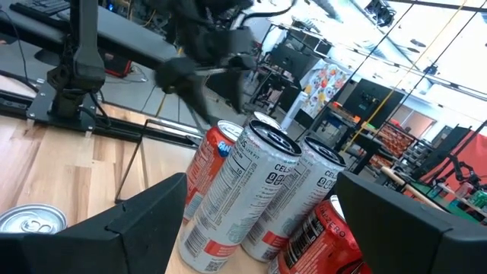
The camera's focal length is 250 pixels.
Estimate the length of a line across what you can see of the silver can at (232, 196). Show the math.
True span ≈ 5.1 cm
Edge pixels: (213, 183), (259, 215)
Apparent span = sqrt((259 - 213)^2 + (215 - 183)^2) = 56 px
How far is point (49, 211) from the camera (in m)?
0.253
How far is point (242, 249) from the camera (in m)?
0.305
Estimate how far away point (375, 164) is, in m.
2.878
